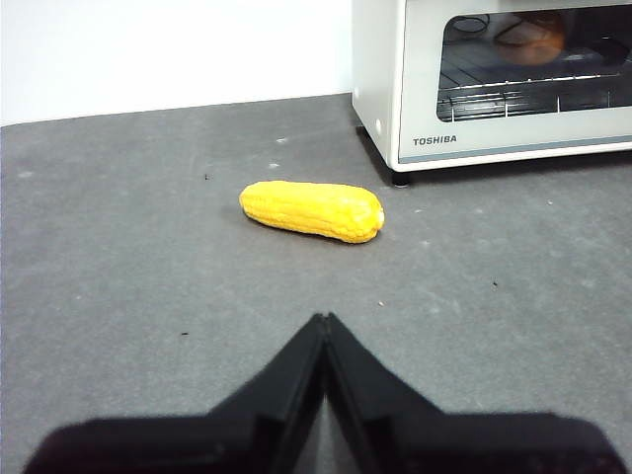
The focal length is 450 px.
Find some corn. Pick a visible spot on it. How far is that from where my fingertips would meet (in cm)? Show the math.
Where the fingertips would meet: pixel (327, 345), depth ≈ 12.3 cm
Corn: pixel (346, 212), depth ≈ 35.1 cm
Forward = object depth - fingertip depth = 35.1 - 12.3 = 22.8 cm
Right of the fingertips ≈ 1.7 cm
Down from the fingertips ≈ -4.9 cm
Distance = sqrt(forward^2 + right^2 + down^2) = sqrt(22.8^2 + 1.7^2 + (-4.9)^2) = 23.4 cm
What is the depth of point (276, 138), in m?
0.583
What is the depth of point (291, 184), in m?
0.388
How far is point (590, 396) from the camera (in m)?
0.241
